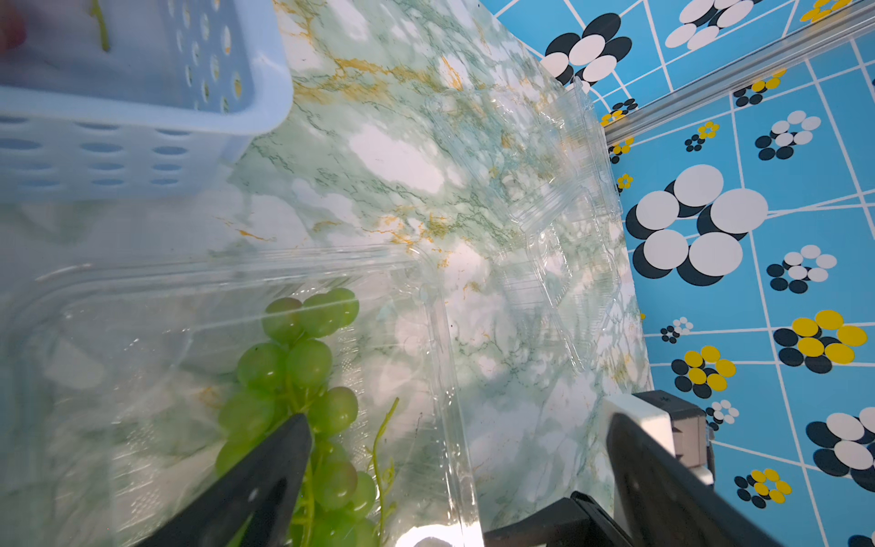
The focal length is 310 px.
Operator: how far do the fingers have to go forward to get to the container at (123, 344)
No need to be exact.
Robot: About 3 centimeters
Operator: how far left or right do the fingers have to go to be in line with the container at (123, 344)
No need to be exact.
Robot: Left by 13 centimeters
